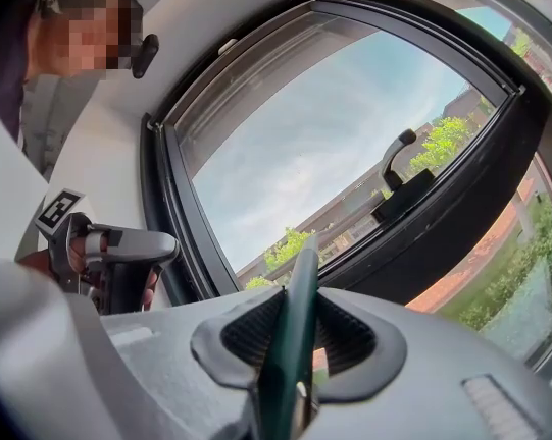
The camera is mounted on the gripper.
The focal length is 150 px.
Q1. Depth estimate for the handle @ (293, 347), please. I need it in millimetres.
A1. 67 mm

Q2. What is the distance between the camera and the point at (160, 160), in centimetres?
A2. 40.6 cm

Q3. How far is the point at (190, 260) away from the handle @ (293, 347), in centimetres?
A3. 31.6 cm

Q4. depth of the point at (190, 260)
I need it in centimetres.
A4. 31.8 cm

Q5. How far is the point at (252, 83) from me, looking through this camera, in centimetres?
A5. 40.6 cm

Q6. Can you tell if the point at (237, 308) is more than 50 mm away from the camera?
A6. Yes

